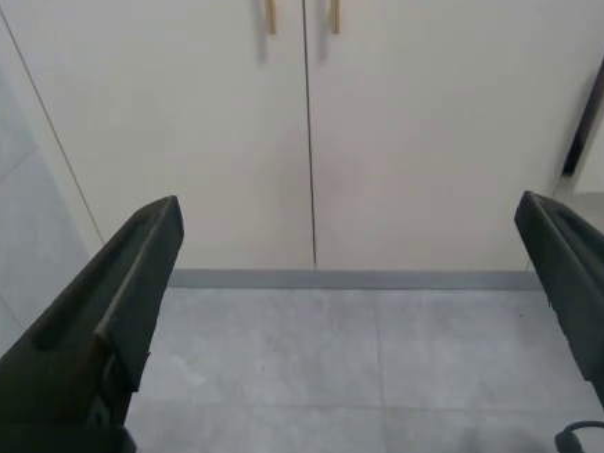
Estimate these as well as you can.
Out of pixel x=331, y=232 and pixel x=22, y=319, closest to the camera is pixel x=22, y=319.
Out of pixel x=380, y=72 and pixel x=367, y=363, closest to the camera is pixel x=380, y=72.
Out of pixel x=578, y=81 and pixel x=105, y=160, closest to the camera is pixel x=578, y=81.
The distance separating pixel x=22, y=319 and pixel x=367, y=363 is roughly 60 centimetres.
Pixel x=442, y=153 is at a depth of 71 centimetres.
Pixel x=105, y=160 lies at a distance from pixel x=578, y=81 of about 74 centimetres.
The vector from pixel x=442, y=153 to pixel x=331, y=232 has a length of 25 centimetres.
